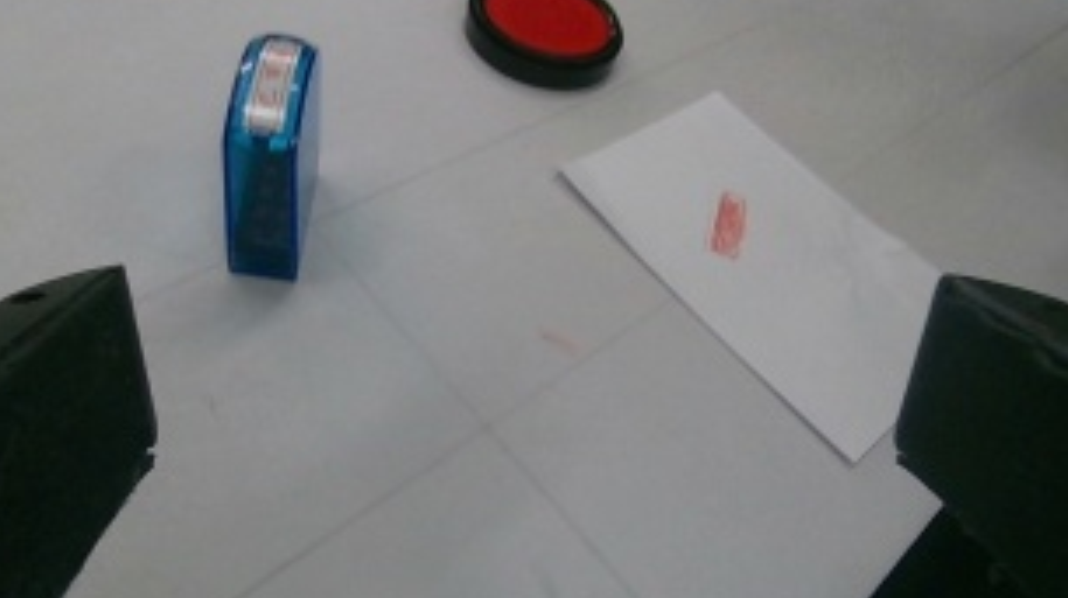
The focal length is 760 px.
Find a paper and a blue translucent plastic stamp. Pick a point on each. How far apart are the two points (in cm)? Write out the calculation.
Paper: pixel (800, 281), depth ≈ 28.6 cm
Blue translucent plastic stamp: pixel (267, 141), depth ≈ 19.8 cm
Gap across the image ≈ 17.9 cm
Depth gap = 28.6 - 19.8 = 8.8 cm
Straight-line distance = √(gap across the image² + depth gap²) = √(17.9² + 8.8²) = 19.9 cm
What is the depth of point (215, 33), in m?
0.293
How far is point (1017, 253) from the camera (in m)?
0.325
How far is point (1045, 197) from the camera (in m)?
0.352
